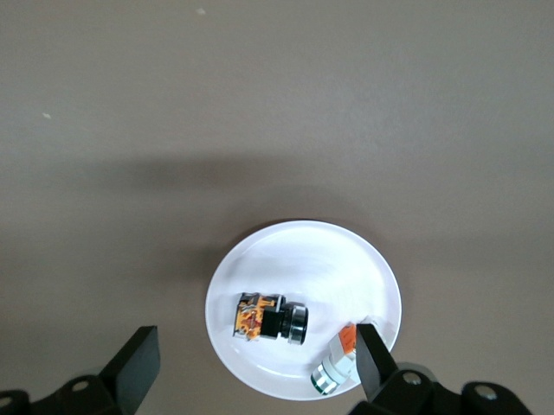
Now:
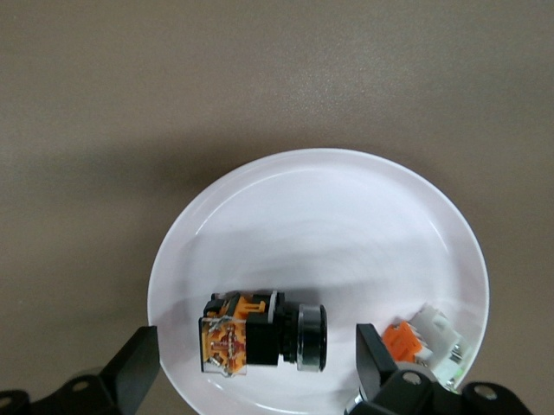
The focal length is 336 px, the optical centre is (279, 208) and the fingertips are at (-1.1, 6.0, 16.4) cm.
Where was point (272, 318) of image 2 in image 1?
[278, 310]
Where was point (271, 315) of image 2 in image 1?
[278, 308]
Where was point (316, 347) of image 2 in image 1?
[300, 330]
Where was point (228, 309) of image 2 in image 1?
[253, 301]
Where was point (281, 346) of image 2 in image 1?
[281, 327]
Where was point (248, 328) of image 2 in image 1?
[265, 313]
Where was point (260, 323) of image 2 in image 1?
[271, 311]
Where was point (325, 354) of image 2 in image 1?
[304, 335]
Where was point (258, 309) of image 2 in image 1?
[270, 304]
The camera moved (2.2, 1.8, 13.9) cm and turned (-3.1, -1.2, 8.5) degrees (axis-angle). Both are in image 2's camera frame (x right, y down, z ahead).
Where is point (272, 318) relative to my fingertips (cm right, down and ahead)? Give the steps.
Same point in image 1: (278, 310)
Lens distortion: small
With the camera's turn undone = (278, 310) rotated by (3.1, 1.2, -8.5) degrees = (299, 289)
Disparity in y = 289 - 318 = -29 px
Pixels from centre = 289 - 208 = 81 px
Depth = (focal length * move down - pixels from centre * move ahead) / disparity = (336 * 1.8 - 81 * 13.9) / (-29) = (604.8 - 1125.9) / (-29) = -521.1 / (-29) = 18.0 cm
Right of the camera = (x - centre x) * depth / focal length = (272 - 279) * 18.0 / 336 = -0.4 cm
Down from the camera = (y - centre y) * depth / focal length = (318 - 208) * 18.0 / 336 = 5.9 cm
Offset = (right, down, depth) - fingertips = (-0.4, 5.9, 18.0) - (-1.1, 6.0, 16.4) = (0.7, -0.1, 1.6) cm
Between the fingers? no
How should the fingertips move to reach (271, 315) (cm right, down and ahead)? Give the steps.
Same point in image 1: (278, 308)
Lens distortion: small
With the camera's turn undone = (278, 308) rotated by (3.1, 1.2, -8.5) degrees = (298, 287)
Disparity in y = 287 - 315 = -28 px
Pixels from centre = 287 - 208 = 79 px
Depth = (focal length * move down - pixels from centre * move ahead) / disparity = (336 * 1.8 - 79 * 13.9) / (-28) = (604.8 - 1098.1) / (-28) = -493.3 / (-28) = 17.6 cm
Right of the camera = (x - centre x) * depth / focal length = (271 - 279) * 17.6 / 336 = -0.4 cm
Down from the camera = (y - centre y) * depth / focal length = (315 - 208) * 17.6 / 336 = 5.6 cm
Offset = (right, down, depth) - fingertips = (-0.4, 5.6, 17.6) - (-1.1, 6.0, 16.4) = (0.7, -0.4, 1.2) cm
Between the fingers? maybe
